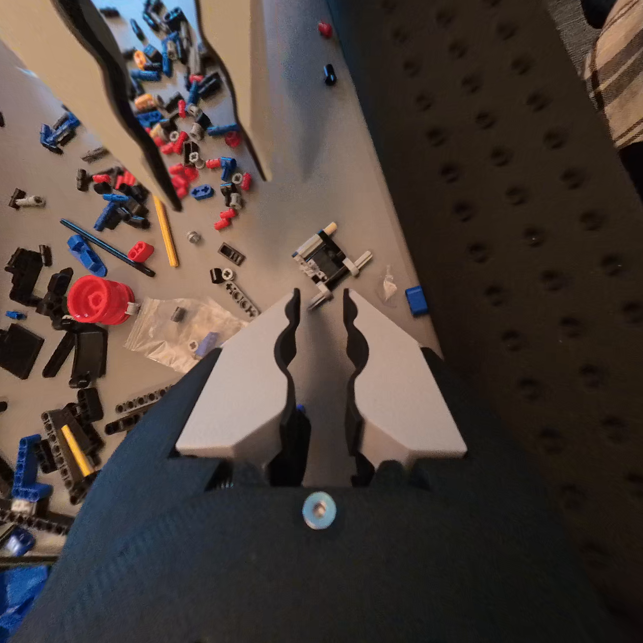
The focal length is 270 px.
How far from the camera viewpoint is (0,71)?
0.25 m

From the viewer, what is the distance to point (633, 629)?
10.3cm

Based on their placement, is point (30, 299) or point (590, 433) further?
point (30, 299)

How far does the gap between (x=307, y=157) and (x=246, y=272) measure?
8.5cm

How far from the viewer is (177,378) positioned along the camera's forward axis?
17.7cm

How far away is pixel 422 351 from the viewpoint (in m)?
0.09

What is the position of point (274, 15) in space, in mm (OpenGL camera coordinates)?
(-33, 218, -193)

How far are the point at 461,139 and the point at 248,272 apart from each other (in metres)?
0.14

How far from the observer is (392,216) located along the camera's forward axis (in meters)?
0.16

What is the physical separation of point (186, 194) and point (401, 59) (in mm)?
155

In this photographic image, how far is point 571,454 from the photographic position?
11.3cm

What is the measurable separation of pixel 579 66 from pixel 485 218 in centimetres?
12.8

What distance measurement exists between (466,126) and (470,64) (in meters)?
0.03

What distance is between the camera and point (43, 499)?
183mm

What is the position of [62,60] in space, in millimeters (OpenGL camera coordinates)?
(-82, 83, -86)

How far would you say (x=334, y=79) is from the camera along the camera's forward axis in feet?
0.57

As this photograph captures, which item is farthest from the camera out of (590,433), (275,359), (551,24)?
(551,24)

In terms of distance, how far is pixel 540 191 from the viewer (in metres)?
0.13

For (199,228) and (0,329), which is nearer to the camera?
(199,228)

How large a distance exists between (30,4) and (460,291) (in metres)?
0.18

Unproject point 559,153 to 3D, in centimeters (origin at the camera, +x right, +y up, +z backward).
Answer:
(11.2, 7.9, -12.8)

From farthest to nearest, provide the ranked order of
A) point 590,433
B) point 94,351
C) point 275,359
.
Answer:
point 94,351
point 590,433
point 275,359

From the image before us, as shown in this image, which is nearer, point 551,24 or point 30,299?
point 551,24
